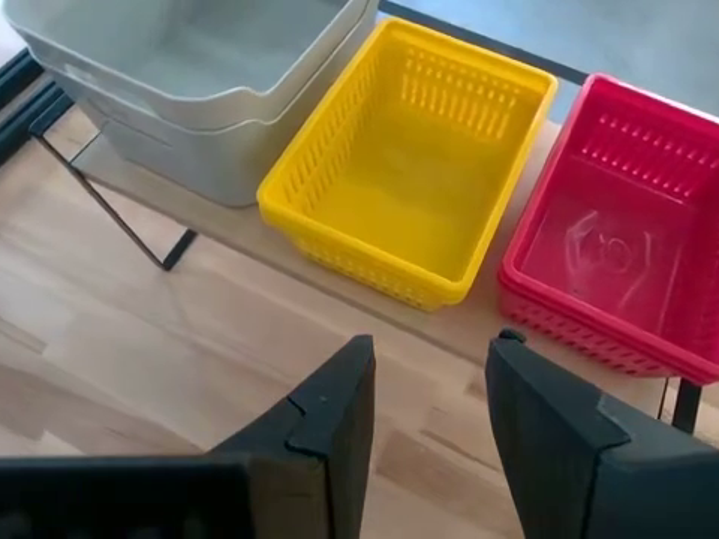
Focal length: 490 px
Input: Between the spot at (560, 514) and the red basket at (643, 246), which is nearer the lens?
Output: the spot at (560, 514)
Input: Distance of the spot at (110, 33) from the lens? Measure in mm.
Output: roughly 328 mm
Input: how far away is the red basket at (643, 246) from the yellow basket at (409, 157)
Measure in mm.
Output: roughly 161 mm
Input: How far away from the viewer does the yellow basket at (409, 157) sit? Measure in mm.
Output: roughly 328 mm
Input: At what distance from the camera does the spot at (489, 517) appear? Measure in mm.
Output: roughly 375 mm
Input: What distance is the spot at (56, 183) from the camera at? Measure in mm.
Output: roughly 526 mm
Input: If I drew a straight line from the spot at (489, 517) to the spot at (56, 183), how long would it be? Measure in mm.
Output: roughly 530 mm
